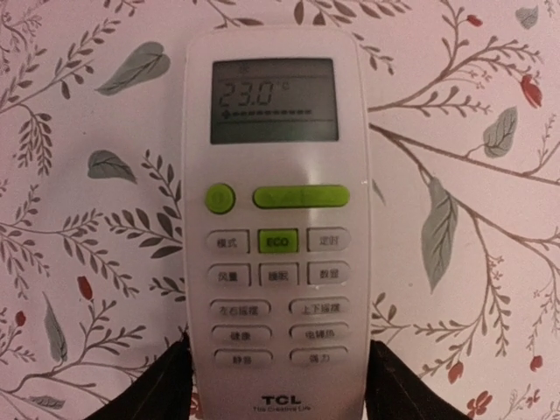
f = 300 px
The display near (x=271, y=100) and the white remote near (x=276, y=187) are 25 mm apart.
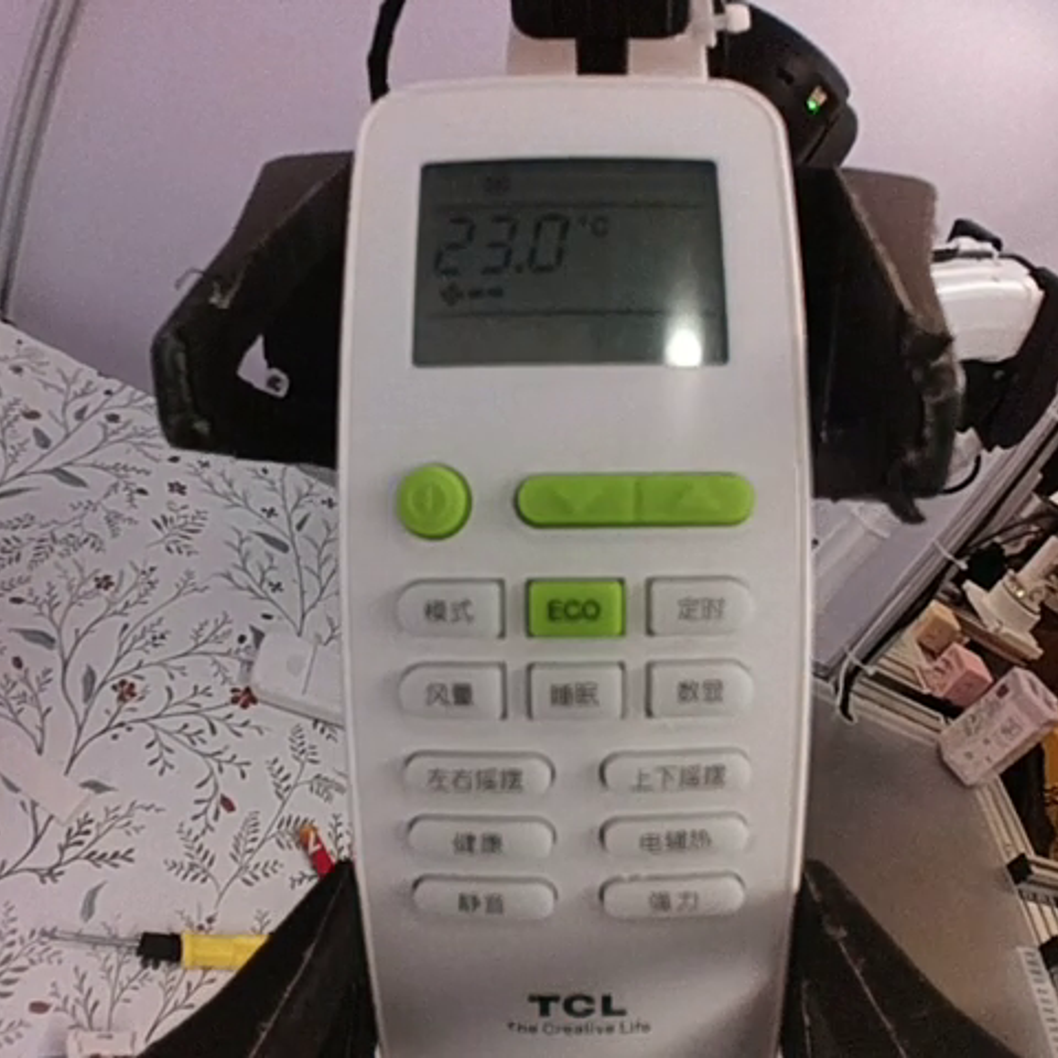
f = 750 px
The display near (x=549, y=258) and the white remote near (x=574, y=450) are 23 mm apart.
